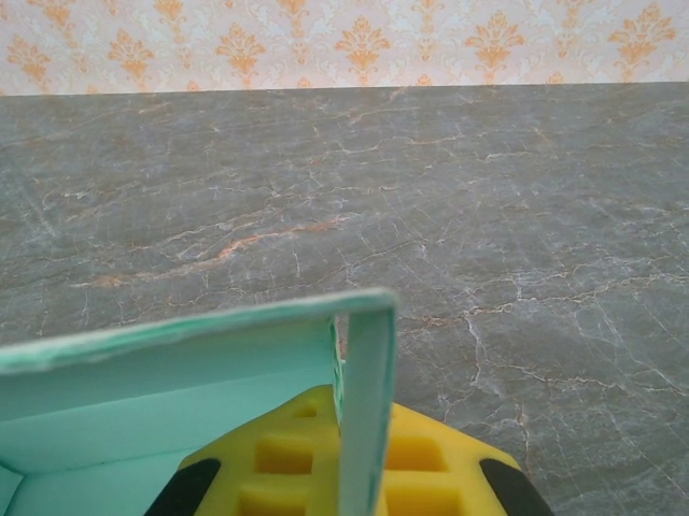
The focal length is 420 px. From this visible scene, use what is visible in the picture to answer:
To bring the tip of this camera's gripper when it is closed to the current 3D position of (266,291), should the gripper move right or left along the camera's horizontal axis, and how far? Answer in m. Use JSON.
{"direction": "left", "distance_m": 0.049}

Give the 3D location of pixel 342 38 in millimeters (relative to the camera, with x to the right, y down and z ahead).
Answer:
(-7, -239, 463)

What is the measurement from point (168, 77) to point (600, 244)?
0.508 metres

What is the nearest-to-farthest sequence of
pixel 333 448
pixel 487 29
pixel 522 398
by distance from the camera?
pixel 333 448 → pixel 522 398 → pixel 487 29

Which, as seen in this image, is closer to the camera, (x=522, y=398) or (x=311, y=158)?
(x=522, y=398)

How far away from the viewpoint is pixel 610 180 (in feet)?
1.003

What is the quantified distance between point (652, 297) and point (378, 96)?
0.324m

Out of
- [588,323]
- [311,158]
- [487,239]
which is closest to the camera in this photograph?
[588,323]

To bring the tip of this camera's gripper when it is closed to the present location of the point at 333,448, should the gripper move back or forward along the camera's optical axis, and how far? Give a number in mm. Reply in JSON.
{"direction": "back", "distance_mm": 26}

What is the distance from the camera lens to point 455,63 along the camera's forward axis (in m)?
0.465

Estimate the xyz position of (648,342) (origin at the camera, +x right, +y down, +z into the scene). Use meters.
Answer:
(0.147, 0.043, 0.205)

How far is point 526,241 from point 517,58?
0.940 feet

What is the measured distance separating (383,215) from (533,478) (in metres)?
0.181

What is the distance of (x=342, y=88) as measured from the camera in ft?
1.546

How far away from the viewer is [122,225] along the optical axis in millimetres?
310

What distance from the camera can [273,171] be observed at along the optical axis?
35.0cm

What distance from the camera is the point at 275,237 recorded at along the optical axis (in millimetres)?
286

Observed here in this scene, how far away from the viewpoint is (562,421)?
179mm

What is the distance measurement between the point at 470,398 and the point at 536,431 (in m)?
0.029

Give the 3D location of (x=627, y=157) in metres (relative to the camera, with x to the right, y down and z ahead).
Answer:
(0.218, -0.076, 0.327)

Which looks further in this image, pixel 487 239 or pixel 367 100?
pixel 367 100

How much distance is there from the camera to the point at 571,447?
0.561 feet

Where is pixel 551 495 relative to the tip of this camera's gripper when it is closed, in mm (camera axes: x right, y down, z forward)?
(77, 57, 66)

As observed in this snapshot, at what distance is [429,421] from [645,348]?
18.1cm

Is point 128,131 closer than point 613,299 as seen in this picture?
No

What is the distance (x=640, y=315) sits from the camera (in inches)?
8.51

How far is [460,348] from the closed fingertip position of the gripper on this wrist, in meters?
0.130
